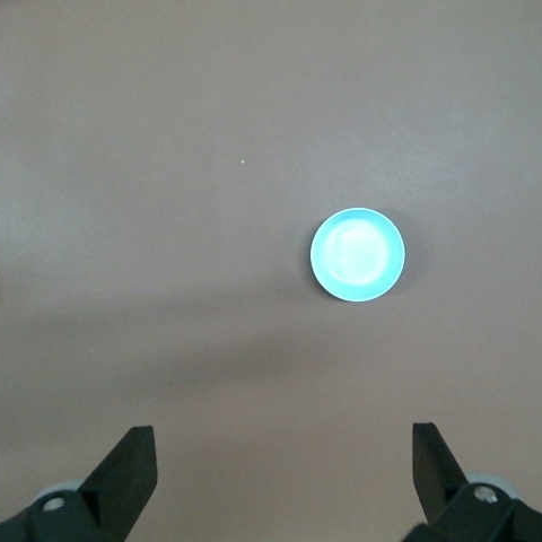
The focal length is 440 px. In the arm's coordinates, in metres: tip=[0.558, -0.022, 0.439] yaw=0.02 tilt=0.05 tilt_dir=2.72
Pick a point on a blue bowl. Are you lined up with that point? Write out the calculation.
Blue bowl: at (357, 247)
Where the gripper would land: (316, 285)
Offset right in the image ≈ 0.056 m
Offset up in the image ≈ 0.052 m
Image right, in the arm's axes = (cos(yaw), sin(yaw)) = (cos(0.02), sin(0.02)) = (1.000, 0.020)
Image up, in the arm's axes = (-sin(yaw), cos(yaw)) = (-0.020, 1.000)
Move = offset right × image right + offset up × image up = 0.056 × (1.000, 0.020) + 0.052 × (-0.020, 1.000) = (0.055, 0.053) m
Goal = tip + move = (0.558, -0.022) + (0.055, 0.053) = (0.613, 0.031) m
Length of the move = √(0.055² + 0.053²) = 0.076 m
Lined up (within 0.02 m)? 0.076 ≥ 0.02, so no
